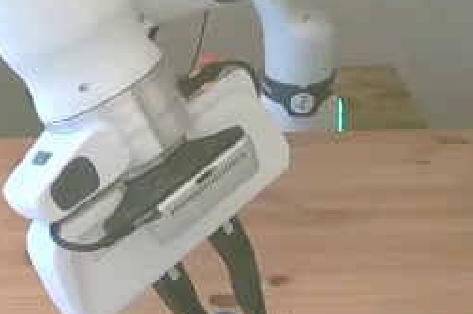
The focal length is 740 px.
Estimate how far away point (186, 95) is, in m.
0.504
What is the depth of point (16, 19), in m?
0.415
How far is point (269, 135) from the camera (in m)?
0.528
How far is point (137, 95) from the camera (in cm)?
44.1
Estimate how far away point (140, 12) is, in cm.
48.5
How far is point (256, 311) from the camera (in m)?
0.549
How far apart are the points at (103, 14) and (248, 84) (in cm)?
14.4
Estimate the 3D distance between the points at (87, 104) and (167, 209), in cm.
9.5
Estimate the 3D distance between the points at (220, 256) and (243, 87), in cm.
12.2
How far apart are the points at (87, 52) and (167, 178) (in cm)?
10.6
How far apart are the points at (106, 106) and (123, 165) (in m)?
0.037
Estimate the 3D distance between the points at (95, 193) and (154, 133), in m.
0.051
